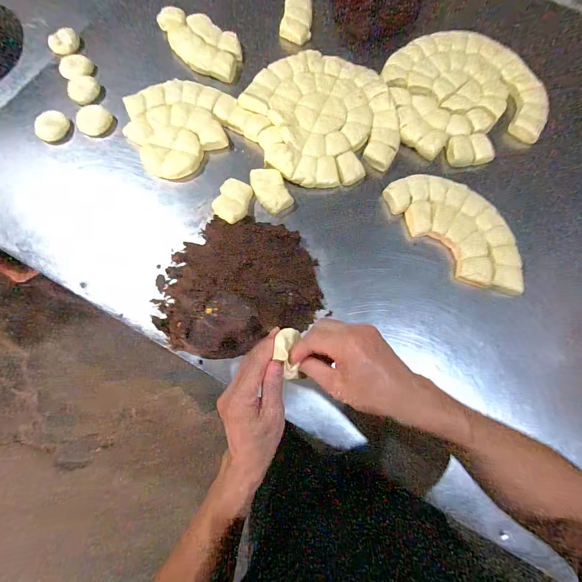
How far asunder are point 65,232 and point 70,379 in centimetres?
113.1

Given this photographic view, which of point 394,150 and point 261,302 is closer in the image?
point 261,302

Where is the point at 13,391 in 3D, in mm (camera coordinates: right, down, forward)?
(-1274, 463, 1381)

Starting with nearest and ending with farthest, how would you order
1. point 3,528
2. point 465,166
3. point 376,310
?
point 376,310
point 465,166
point 3,528

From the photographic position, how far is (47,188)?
604 millimetres

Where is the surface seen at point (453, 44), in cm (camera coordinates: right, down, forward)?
(37.7, -57.2, 69.9)

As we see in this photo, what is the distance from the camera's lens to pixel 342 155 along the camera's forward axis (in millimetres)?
620

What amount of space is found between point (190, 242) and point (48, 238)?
27.9 cm

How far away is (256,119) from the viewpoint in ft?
2.103

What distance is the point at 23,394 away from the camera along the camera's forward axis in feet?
4.545

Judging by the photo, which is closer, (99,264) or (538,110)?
(99,264)

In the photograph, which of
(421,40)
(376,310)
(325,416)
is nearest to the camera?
(325,416)

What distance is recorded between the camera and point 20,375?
1.320 metres

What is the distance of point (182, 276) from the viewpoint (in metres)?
0.555

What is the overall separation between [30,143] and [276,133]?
0.512m

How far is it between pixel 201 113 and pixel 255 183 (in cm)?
19.9

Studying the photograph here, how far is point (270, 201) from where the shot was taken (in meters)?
0.589

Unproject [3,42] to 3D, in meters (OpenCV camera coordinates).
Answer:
(-0.701, -0.604, 0.733)

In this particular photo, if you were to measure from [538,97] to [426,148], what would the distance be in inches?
11.53

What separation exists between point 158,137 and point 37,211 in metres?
0.280

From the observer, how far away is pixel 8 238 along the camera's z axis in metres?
0.578

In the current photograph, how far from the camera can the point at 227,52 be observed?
0.676 m

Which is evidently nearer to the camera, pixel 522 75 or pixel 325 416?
pixel 325 416
